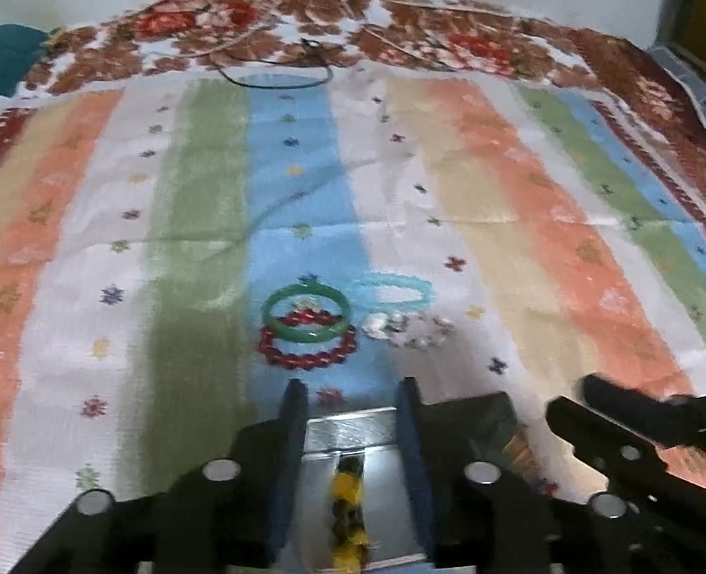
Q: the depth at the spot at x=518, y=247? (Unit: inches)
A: 17.1 inches
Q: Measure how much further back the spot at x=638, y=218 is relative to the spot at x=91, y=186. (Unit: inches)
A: 3.3 inches
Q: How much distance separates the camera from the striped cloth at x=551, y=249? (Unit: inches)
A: 17.4 inches
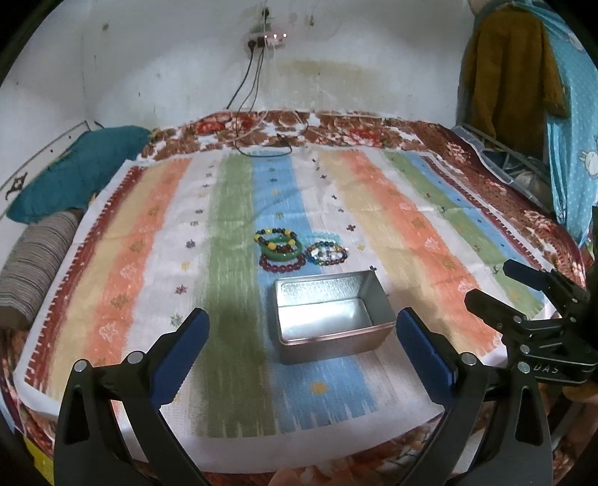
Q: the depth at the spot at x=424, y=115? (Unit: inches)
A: 40.4 inches
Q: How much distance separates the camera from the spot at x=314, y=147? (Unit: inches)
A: 30.5 inches
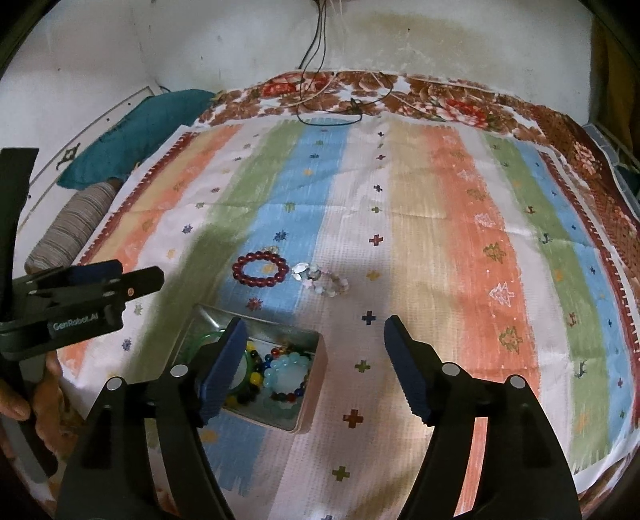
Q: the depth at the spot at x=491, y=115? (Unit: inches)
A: 21.4 inches
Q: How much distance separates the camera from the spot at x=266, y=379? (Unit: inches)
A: 9.3 inches
